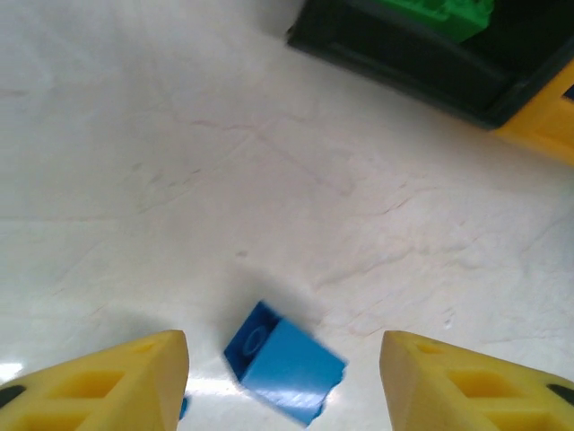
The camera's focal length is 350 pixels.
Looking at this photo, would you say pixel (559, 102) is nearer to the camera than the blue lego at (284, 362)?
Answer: Nope.
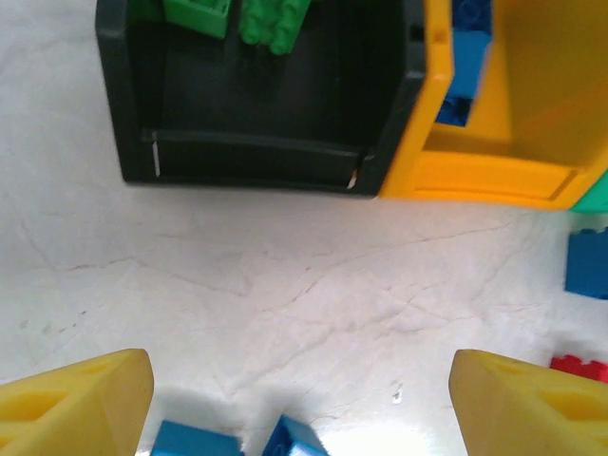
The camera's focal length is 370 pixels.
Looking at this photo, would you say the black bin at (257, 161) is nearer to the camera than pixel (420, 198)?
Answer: Yep.
